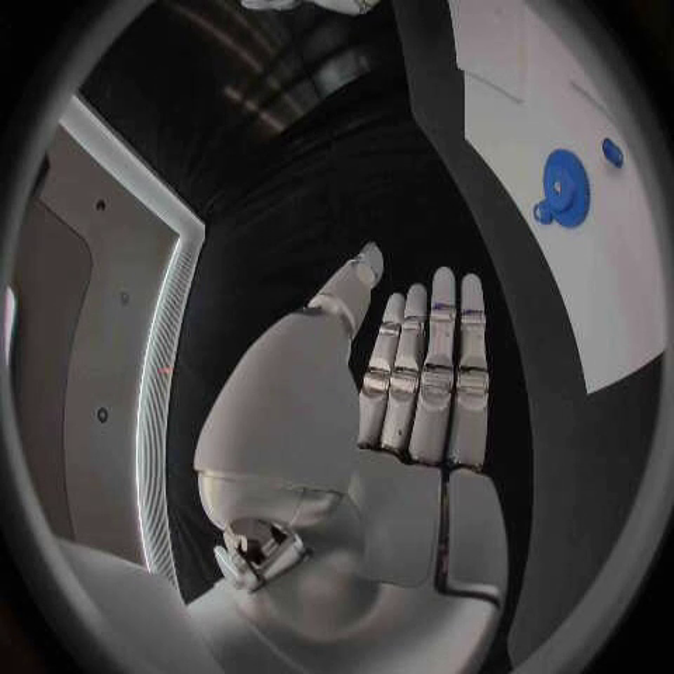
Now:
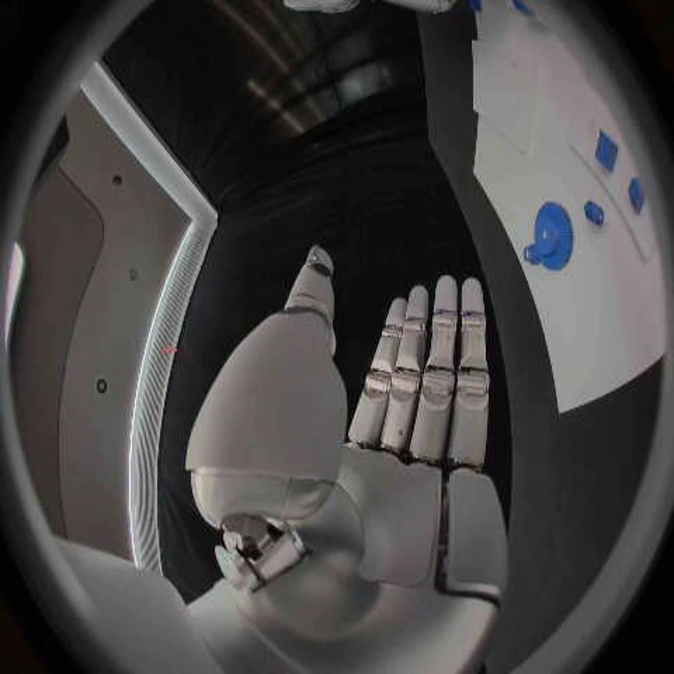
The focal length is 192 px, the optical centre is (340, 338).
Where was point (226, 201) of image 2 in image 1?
[212, 211]
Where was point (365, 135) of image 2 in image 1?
[347, 124]
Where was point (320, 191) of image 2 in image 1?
[306, 187]
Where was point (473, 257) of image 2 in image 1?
[474, 232]
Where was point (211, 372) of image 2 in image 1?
[209, 387]
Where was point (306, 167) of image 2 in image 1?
[290, 165]
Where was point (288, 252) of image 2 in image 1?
[277, 253]
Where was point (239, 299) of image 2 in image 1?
[232, 309]
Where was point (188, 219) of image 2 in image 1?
[176, 235]
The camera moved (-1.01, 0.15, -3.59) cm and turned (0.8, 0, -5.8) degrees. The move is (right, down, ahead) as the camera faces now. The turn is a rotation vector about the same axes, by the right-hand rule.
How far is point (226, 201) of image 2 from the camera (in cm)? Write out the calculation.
Same point in image 1: (212, 211)
Lens distortion: too large to triangulate
Depth by eye ≈ 161.3 cm
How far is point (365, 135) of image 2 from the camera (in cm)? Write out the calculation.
Same point in image 1: (347, 124)
Lens distortion: too large to triangulate
Depth by eye ≈ 96.0 cm
